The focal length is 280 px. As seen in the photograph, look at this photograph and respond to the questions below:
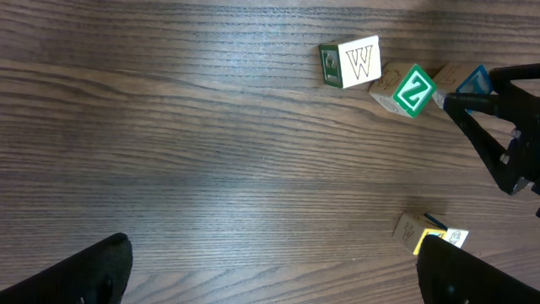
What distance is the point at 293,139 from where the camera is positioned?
22.3cm

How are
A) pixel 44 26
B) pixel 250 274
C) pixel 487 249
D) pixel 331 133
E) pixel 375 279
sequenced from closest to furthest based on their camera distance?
pixel 44 26, pixel 331 133, pixel 250 274, pixel 375 279, pixel 487 249

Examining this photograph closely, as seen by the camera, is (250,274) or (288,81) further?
(250,274)

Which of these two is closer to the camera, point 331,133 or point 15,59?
point 15,59

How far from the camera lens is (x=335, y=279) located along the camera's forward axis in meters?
0.290

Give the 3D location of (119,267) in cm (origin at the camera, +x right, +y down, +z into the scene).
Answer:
(-4.8, 3.6, 8.6)

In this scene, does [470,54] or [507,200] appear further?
[507,200]

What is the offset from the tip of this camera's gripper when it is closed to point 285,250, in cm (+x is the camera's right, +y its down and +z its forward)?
(1.5, 5.8, 16.3)

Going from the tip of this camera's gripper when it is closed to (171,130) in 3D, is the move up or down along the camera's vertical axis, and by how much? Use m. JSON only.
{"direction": "up", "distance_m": 0.050}

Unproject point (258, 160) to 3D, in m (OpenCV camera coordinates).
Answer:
(-0.010, 0.007, 0.221)

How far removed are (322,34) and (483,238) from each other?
325mm

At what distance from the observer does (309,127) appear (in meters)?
0.223

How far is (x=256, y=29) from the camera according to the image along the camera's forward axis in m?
0.189

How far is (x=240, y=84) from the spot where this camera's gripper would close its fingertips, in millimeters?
133

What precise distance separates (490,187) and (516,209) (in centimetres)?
6.7

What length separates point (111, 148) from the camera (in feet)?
0.618

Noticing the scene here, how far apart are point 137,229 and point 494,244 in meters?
0.415

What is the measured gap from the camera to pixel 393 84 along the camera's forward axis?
204mm

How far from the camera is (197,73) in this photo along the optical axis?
0.188m

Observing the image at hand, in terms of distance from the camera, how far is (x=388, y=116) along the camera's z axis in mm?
241

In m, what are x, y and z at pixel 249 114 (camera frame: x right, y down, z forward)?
(-0.016, -0.029, 0.207)

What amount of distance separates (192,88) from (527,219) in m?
0.433

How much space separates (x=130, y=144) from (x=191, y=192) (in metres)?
0.056

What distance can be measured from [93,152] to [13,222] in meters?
0.073

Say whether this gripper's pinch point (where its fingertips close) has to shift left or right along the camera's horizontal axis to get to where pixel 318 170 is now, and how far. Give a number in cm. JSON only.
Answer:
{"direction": "right", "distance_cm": 4.2}

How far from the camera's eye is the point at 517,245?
0.360 meters

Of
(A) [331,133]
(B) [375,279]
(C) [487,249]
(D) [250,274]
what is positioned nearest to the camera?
(A) [331,133]
